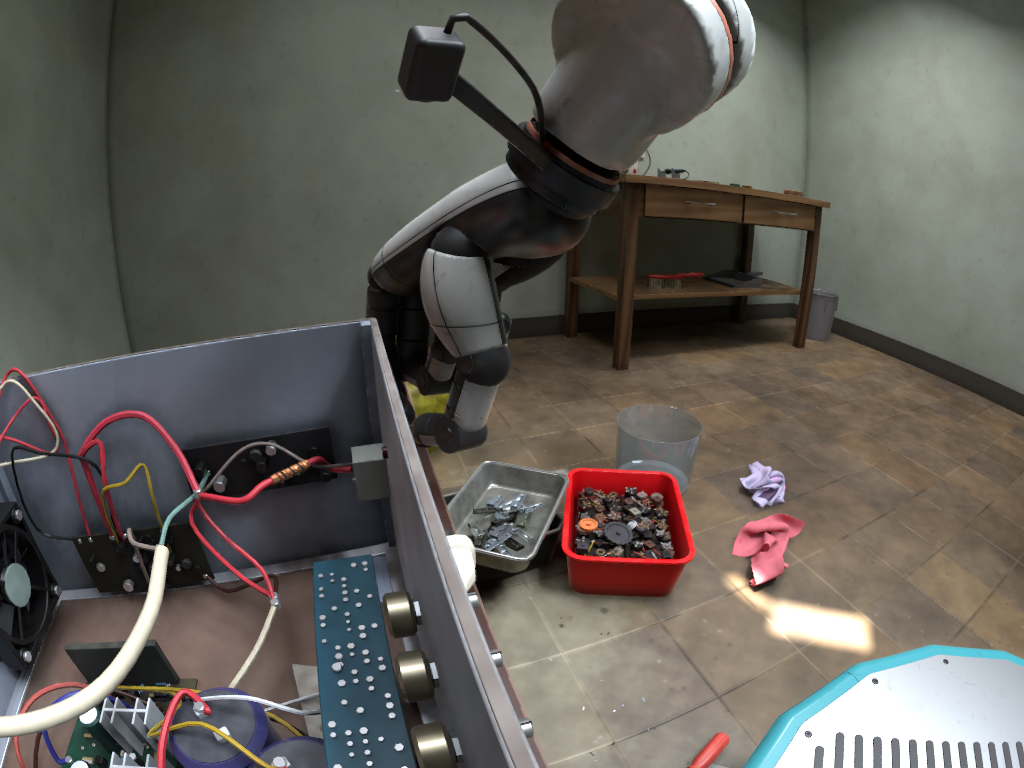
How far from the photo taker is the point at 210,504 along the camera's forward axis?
0.752 ft

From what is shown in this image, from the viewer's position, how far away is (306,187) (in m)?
1.88

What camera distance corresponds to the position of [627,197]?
1.77 m

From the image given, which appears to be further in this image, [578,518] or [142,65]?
[142,65]

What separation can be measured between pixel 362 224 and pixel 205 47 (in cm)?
108.8

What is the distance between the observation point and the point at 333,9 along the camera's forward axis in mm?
1623

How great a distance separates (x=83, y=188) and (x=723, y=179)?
307.3cm

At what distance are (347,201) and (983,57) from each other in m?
3.16

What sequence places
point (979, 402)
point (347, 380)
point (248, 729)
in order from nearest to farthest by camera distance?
point (248, 729)
point (347, 380)
point (979, 402)

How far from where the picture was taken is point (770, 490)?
1.15m

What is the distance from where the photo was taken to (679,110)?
0.20 m

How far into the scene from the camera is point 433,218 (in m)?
0.28

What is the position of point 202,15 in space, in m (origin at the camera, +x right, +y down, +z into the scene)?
(-1.291, -1.538, 1.435)

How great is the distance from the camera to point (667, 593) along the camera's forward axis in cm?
86.6

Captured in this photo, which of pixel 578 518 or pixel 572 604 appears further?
pixel 578 518

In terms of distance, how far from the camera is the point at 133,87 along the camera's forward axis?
4.735 feet

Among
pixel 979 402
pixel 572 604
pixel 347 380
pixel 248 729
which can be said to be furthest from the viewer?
pixel 979 402

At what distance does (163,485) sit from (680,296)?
2096 millimetres

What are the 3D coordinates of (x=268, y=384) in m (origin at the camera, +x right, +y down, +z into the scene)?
(-0.117, 0.000, 0.224)

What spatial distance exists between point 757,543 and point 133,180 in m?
2.53

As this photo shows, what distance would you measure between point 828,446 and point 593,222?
1509 mm

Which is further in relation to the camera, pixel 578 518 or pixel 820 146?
pixel 820 146

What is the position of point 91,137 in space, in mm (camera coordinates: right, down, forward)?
(-1664, -976, 1343)
